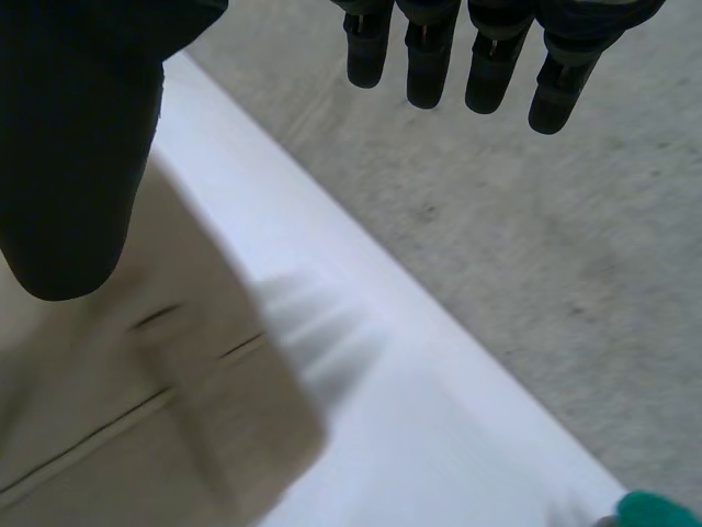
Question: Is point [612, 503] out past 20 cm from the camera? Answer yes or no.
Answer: Yes

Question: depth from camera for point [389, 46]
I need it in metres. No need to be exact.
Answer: Around 0.51 m

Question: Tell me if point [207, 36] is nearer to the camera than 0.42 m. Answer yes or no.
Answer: No

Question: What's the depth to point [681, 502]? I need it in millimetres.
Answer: Around 467 mm

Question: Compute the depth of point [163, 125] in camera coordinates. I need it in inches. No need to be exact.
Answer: Around 18 in

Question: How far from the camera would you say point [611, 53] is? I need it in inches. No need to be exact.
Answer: Around 17 in

